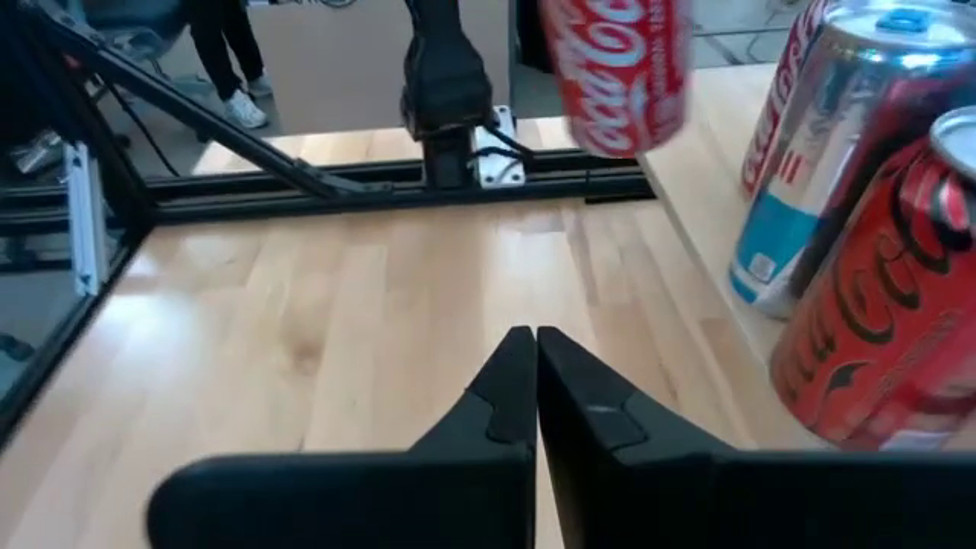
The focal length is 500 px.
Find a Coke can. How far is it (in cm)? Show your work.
Position in the image: (618, 40)
Edges: (558, 78), (685, 78)
Size in the image = 685 - 558 = 127 px
Physical size ≈ 5.8 cm
Depth = focal length × physical size / size in the image = 500 × 5.8 / 127 = 22.8 cm
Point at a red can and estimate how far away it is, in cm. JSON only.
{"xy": [876, 345], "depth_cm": 16.4}
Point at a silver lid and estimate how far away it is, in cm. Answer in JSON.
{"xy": [953, 128], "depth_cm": 14.4}
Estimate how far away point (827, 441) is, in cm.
19.9
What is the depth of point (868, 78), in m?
0.171
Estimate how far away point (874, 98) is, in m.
0.173
